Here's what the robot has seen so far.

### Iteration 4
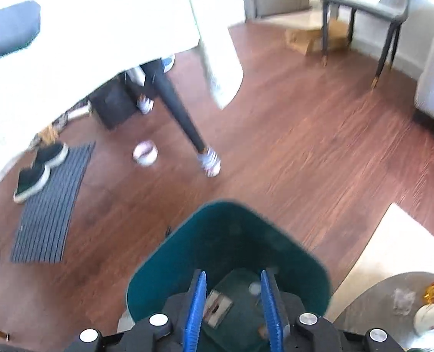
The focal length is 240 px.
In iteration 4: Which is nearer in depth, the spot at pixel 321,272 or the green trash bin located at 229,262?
spot at pixel 321,272
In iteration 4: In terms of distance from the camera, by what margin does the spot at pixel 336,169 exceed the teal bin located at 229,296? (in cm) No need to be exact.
18

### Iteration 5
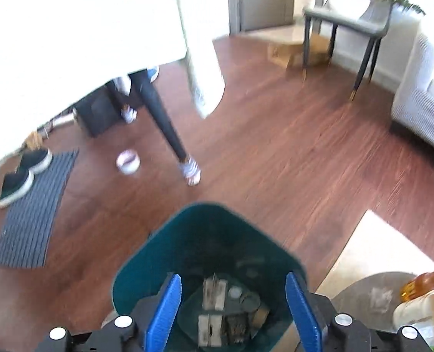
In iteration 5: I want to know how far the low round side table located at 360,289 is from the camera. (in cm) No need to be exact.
36
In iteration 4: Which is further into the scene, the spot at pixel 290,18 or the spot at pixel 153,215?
spot at pixel 290,18
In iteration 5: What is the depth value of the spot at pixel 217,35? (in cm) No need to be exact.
187
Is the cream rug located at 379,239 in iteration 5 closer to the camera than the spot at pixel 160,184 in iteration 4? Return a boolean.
True
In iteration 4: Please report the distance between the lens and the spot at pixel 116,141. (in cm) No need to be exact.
95
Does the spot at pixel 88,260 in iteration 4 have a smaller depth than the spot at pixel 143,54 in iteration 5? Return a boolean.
False
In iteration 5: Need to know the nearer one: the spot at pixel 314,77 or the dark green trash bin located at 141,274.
dark green trash bin located at 141,274
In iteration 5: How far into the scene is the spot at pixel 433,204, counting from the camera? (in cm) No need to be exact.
60
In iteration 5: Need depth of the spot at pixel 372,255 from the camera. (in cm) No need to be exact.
52
